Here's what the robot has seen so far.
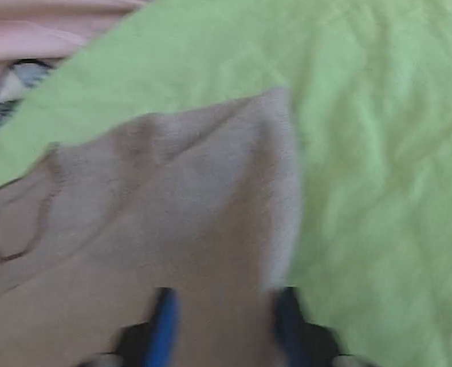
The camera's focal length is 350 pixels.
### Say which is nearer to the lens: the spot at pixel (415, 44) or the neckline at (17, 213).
the spot at pixel (415, 44)

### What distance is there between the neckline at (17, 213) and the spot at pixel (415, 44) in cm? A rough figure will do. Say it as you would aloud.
thirty-four centimetres

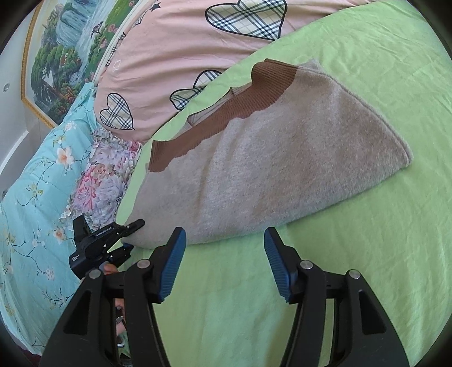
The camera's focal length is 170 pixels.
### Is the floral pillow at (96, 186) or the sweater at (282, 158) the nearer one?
the sweater

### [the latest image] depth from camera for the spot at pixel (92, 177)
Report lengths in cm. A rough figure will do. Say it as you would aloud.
fifty-five centimetres

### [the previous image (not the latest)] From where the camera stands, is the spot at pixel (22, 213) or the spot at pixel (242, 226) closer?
the spot at pixel (242, 226)

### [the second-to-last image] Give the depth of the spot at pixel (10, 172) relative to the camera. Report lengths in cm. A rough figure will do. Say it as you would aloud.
thirty-four centimetres

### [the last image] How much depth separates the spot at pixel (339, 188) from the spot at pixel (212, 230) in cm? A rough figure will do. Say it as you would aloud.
eight centimetres

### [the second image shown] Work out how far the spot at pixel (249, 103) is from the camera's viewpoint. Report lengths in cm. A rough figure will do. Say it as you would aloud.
twenty-eight centimetres

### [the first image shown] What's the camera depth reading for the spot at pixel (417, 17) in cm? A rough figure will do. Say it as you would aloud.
eighteen centimetres

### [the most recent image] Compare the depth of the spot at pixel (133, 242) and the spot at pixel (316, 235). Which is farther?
the spot at pixel (133, 242)

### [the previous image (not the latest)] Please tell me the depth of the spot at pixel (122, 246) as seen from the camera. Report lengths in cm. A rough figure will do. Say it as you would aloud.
twenty-one centimetres

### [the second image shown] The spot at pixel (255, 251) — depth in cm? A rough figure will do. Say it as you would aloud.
sixteen centimetres

